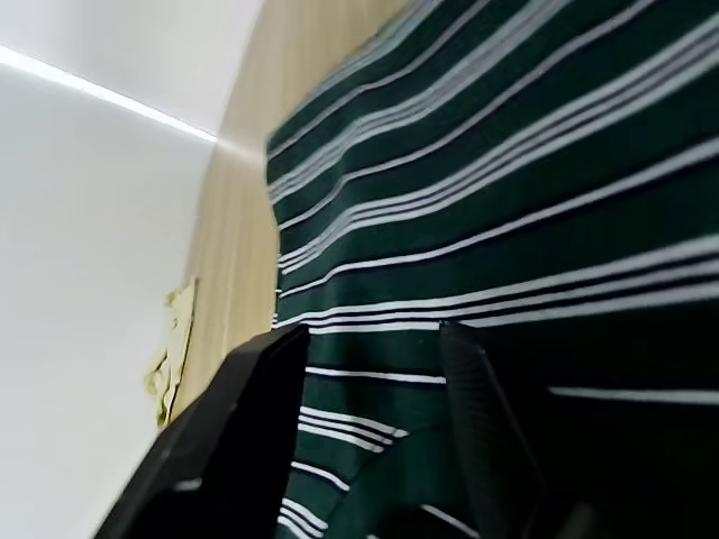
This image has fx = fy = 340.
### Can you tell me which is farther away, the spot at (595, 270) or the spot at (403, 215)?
The spot at (403, 215)

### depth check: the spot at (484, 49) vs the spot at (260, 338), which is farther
The spot at (484, 49)

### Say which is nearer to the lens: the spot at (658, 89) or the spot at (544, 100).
The spot at (658, 89)

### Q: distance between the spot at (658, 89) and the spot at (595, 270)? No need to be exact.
Approx. 4 centimeters

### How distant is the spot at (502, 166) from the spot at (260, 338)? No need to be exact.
Approx. 9 centimeters

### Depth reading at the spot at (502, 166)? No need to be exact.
Approx. 10 centimeters

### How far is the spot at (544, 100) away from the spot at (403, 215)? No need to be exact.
Approx. 6 centimeters

